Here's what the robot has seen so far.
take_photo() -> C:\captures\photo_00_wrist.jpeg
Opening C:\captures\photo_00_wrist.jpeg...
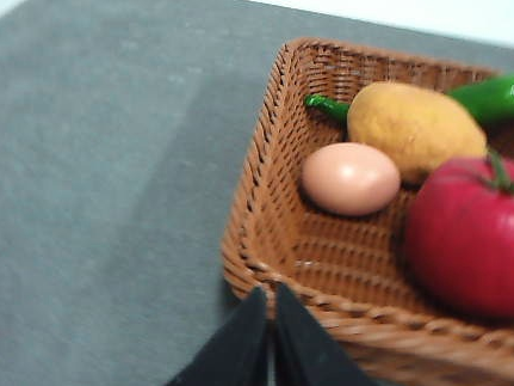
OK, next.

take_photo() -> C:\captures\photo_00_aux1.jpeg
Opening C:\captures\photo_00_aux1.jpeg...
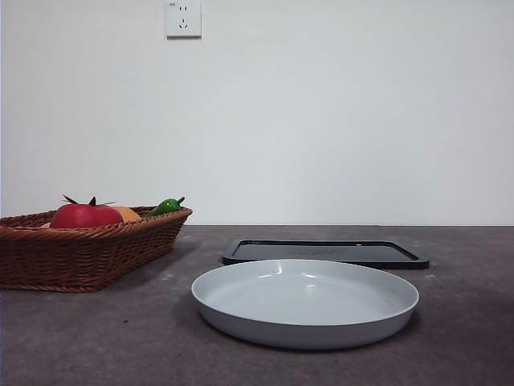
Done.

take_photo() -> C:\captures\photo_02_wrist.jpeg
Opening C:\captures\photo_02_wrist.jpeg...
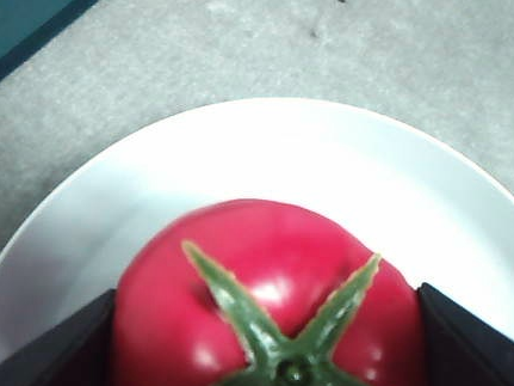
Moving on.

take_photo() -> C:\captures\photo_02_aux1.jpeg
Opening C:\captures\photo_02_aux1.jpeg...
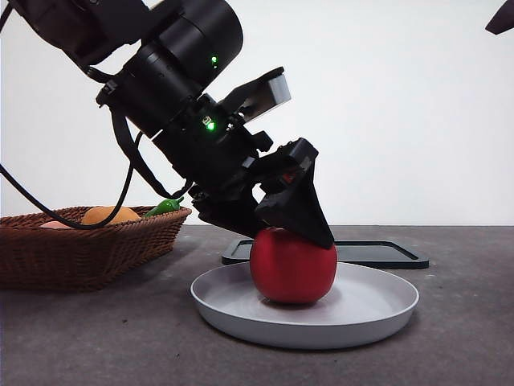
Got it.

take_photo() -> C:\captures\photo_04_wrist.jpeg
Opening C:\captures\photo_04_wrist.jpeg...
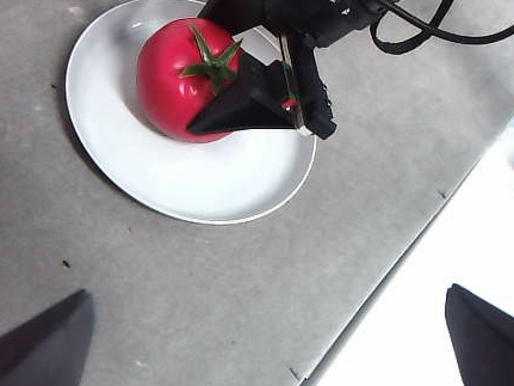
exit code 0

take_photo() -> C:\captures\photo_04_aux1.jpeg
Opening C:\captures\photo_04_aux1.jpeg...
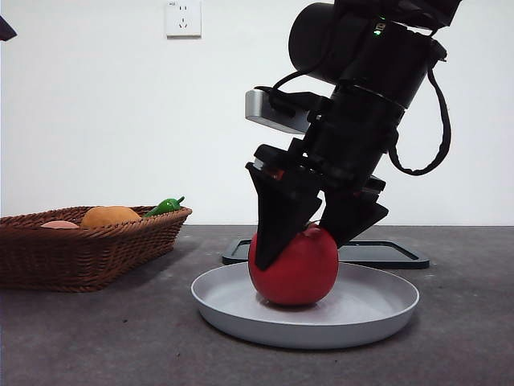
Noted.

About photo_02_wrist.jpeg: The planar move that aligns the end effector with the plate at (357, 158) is 3 centimetres to the right and 1 centimetre up.
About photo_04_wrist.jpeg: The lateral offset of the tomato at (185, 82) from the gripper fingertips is 6 centimetres to the left.
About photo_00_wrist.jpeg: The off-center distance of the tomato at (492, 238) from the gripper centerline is 10 centimetres to the right.
